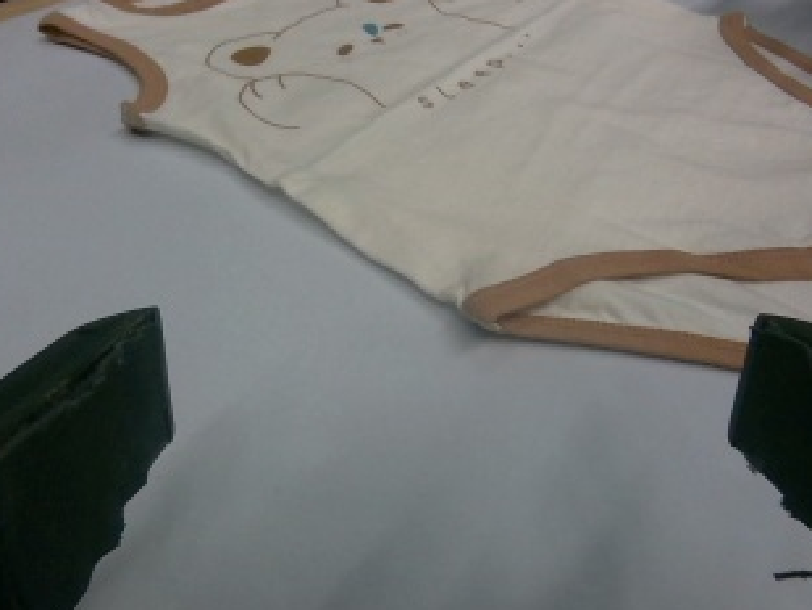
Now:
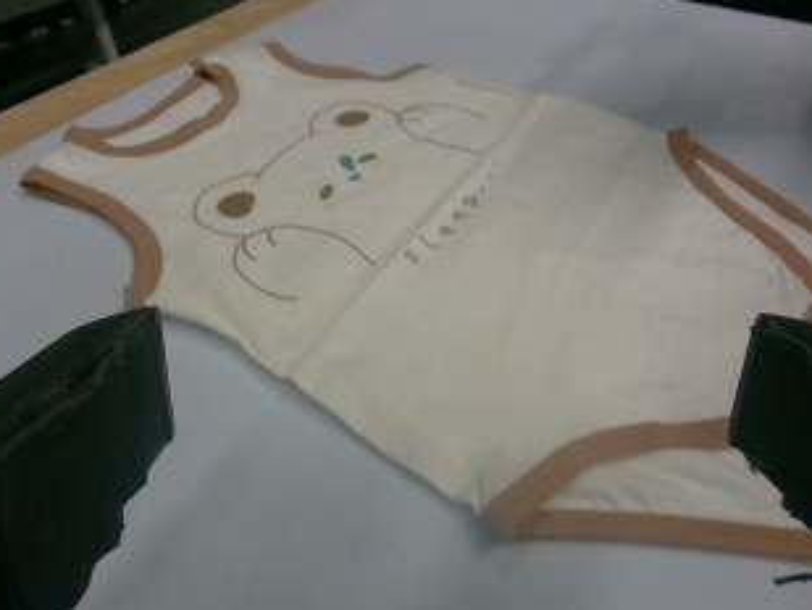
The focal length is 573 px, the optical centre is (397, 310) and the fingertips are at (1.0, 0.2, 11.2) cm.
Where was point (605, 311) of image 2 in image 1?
[630, 156]
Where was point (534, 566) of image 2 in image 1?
[520, 364]
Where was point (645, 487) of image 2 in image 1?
[655, 305]
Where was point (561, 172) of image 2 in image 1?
[597, 45]
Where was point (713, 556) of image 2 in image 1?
[729, 374]
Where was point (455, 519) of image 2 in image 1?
[437, 317]
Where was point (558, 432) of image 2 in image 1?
[562, 249]
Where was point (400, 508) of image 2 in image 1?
[377, 302]
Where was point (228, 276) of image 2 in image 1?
[232, 107]
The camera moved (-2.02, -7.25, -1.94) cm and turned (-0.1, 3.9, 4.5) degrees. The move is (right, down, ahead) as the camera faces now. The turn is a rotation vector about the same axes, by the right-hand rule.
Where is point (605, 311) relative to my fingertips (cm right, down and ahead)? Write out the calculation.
Match in image 1: (630, 156)
Lens distortion: small
With the camera's turn undone = (630, 156) rotated by (0.1, -3.9, -4.5) degrees = (573, 143)
Shift in y = 143 - 311 = -168 px
Pixels from centre = 143 - 310 = -167 px
Depth = (focal length * move down - pixels from centre * move ahead) / shift = (573 * (-7.25) - (-167) * (-1.94)) / (-168) = (-4154.25 - 323.98) / (-168) = -4478.23 / (-168) = 26.7 cm
Right of the camera = (x - centre x) * depth / focal length = (605 - 397) * 26.7 / 573 = 9.7 cm
Down from the camera = (y - centre y) * depth / focal length = (311 - 310) * 26.7 / 573 = 0.0 cm
From the fingertips = (right, down, depth) - fingertips = (9.7, 0.0, 26.7) - (1.0, 0.2, 11.2) = (8.7, -0.2, 15.5) cm
Would the fingertips close on that exact spot? no
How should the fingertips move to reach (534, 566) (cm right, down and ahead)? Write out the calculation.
Match in image 1: (520, 364)
Lens distortion: small
With the camera's turn undone = (520, 364) rotated by (0.1, -3.9, -4.5) degrees = (483, 354)
Shift in y = 354 - 566 = -212 px
Pixels from centre = 354 - 310 = 44 px
Depth = (focal length * move down - pixels from centre * move ahead) / shift = (573 * (-7.25) - 44 * (-1.94)) / (-212) = (-4154.25 - (-85.36)) / (-212) = -4068.89 / (-212) = 19.2 cm
Right of the camera = (x - centre x) * depth / focal length = (534 - 397) * 19.2 / 573 = 4.6 cm
Down from the camera = (y - centre y) * depth / focal length = (566 - 310) * 19.2 / 573 = 8.6 cm
From the fingertips = (right, down, depth) - fingertips = (4.6, 8.6, 19.2) - (1.0, 0.2, 11.2) = (3.6, 8.4, 8.0) cm
Would the fingertips close on that exact spot? no
